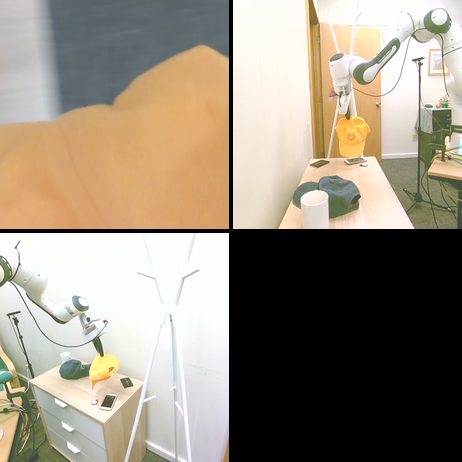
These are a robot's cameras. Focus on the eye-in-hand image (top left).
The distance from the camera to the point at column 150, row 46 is 1.406 metres.
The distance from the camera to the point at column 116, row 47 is 1.361 metres.
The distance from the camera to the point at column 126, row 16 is 1.366 metres.
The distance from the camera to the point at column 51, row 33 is 1.282 metres.
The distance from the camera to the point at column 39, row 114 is 0.411 metres.
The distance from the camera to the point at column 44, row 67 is 0.410 metres.
